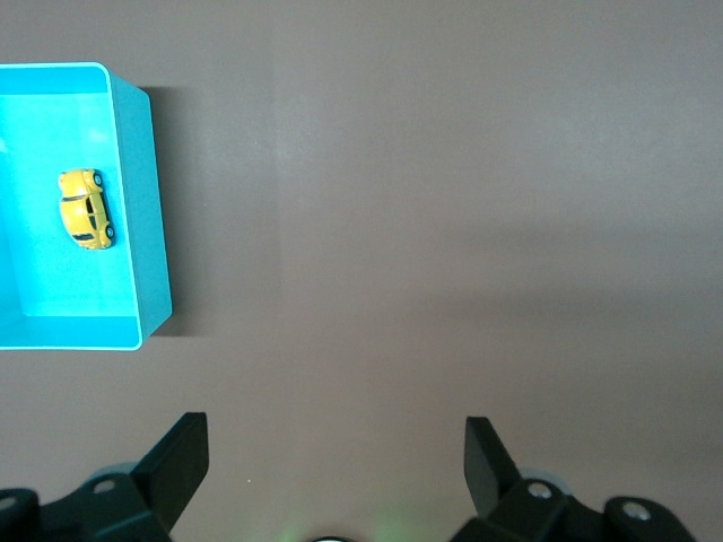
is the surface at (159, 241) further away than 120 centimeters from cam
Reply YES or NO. NO
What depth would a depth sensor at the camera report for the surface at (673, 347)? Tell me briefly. It's 60 centimeters away.
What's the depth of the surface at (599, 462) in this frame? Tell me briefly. Depth: 64 centimeters.
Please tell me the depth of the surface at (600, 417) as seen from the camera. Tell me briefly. Depth: 62 centimeters.
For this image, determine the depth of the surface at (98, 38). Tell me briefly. I'd say 54 centimeters.
